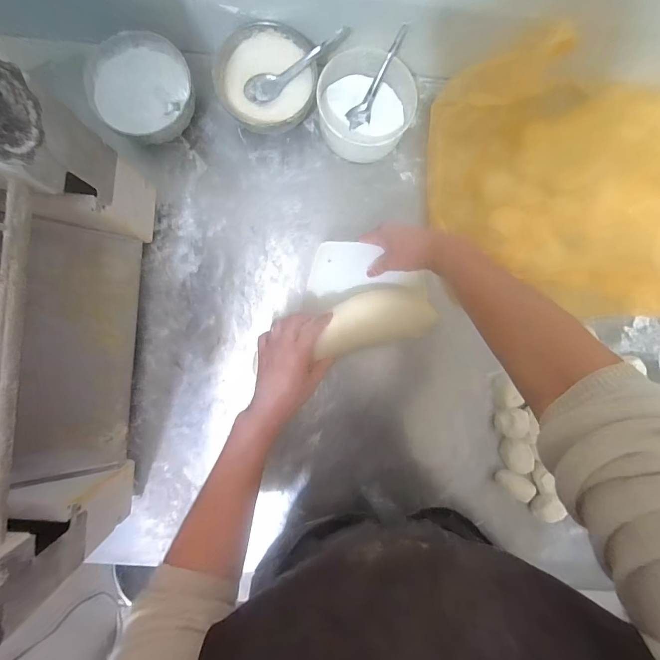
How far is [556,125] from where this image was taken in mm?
517

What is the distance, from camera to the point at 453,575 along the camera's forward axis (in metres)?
0.244

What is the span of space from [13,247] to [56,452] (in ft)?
0.800

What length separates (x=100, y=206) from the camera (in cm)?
38.9

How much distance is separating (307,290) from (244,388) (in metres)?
0.176

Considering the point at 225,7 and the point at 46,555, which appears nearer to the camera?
the point at 46,555

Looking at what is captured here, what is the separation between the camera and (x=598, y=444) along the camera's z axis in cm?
23.6

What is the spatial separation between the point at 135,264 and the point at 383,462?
46.1 cm

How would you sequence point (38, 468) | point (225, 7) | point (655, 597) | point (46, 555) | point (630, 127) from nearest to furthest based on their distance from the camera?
point (655, 597), point (46, 555), point (38, 468), point (225, 7), point (630, 127)

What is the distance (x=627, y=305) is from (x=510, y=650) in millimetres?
558

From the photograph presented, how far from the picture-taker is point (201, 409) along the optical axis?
20.74 inches

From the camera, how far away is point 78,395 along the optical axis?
1.410 feet

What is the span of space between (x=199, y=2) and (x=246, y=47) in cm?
7.0

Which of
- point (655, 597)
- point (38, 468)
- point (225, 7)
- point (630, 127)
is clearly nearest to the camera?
point (655, 597)

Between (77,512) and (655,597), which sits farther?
(77,512)

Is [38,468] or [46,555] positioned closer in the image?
[46,555]

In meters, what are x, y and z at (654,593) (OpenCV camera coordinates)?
(0.175, 0.142, 0.187)

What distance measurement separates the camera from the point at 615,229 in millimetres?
531

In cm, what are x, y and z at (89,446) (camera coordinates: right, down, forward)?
(-29.9, 14.5, 43.3)

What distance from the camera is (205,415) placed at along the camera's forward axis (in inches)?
20.75

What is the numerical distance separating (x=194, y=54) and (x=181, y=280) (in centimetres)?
32.0

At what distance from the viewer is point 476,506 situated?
54.3 centimetres

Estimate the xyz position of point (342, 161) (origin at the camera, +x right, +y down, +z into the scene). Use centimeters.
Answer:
(2.0, -26.2, 54.0)
